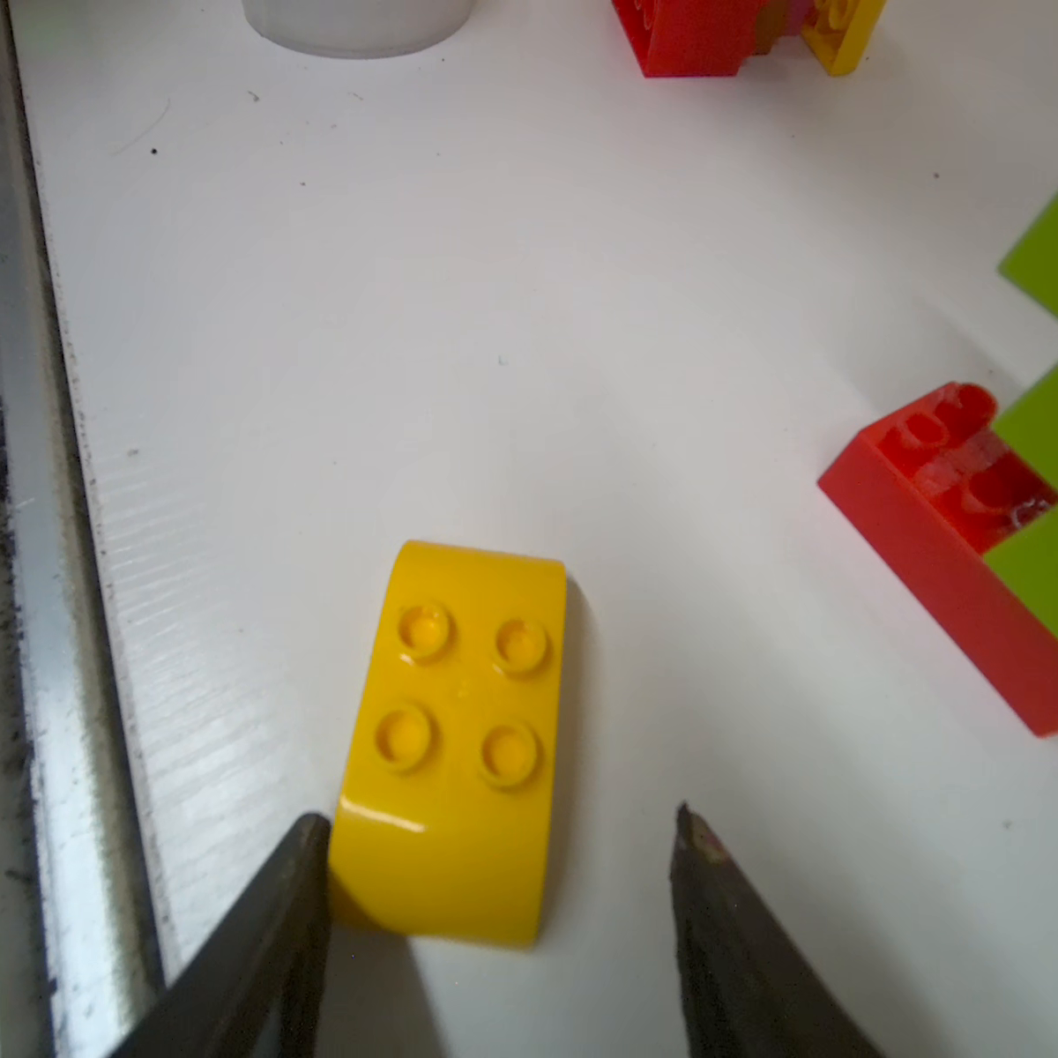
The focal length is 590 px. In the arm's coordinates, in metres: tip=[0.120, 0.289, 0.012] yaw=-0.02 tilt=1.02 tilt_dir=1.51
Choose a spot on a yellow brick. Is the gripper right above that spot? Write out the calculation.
Yellow brick: pixel (454, 733)
Where the gripper would land: (506, 856)
Error right in the picture: about -0.008 m
Error up in the picture: about 0.016 m
Picture right, in the arm's axes = (cos(yaw), sin(yaw)) = (cos(-0.02), sin(-0.02)) = (1.000, -0.020)
Picture up, in the arm's axes = (-sin(yaw), cos(yaw)) = (0.020, 1.000)
Move = error right * picture right + error up * picture up = -0.008 * (1.000, -0.020) + 0.016 * (0.020, 1.000) = (-0.008, 0.016) m
Target = tip + move = (0.120, 0.289) + (-0.008, 0.016) = (0.112, 0.305) m
Length of the move = sqrt((-0.008)^2 + 0.016^2) = 0.018 m
Lined up (within 0.02 m)? 0.018 < 0.02, so yes
